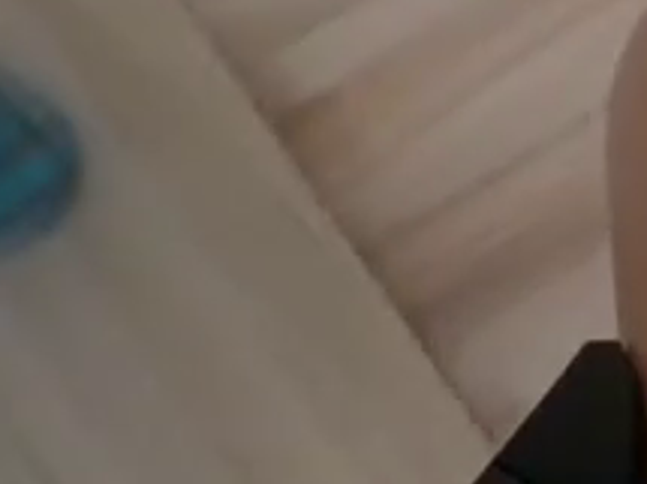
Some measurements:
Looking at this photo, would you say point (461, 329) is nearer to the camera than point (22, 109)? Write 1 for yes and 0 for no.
0
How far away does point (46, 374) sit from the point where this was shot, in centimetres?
Approximately 36.7cm
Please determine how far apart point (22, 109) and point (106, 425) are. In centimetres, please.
Approximately 11.6cm
